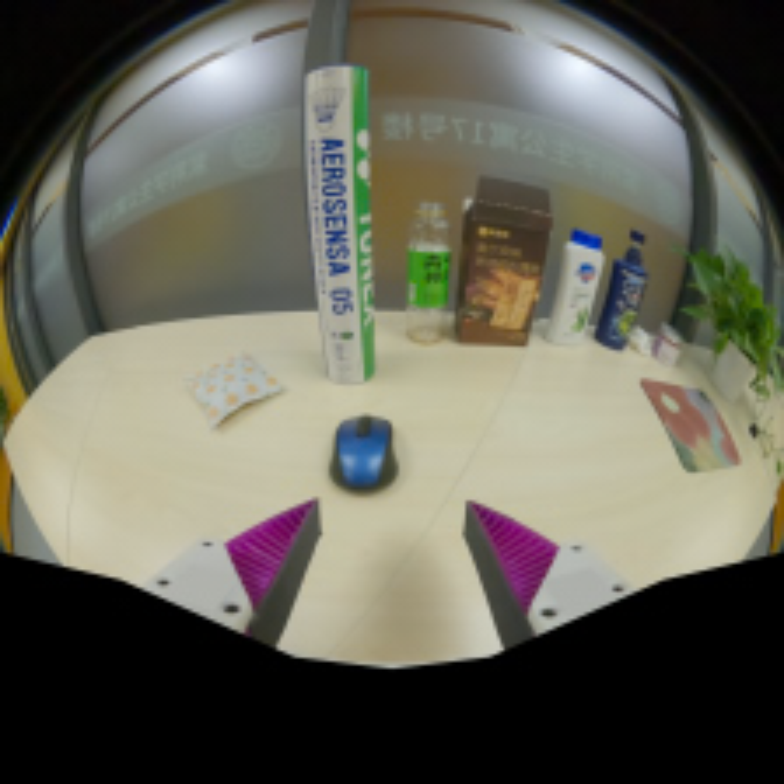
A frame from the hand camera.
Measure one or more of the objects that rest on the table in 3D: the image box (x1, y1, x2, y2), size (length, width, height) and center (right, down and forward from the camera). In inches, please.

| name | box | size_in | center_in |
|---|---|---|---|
| blue computer mouse | [329, 416, 399, 490] | [2.7, 2.3, 1.4] | [-1.0, 2.4, 11.0] |

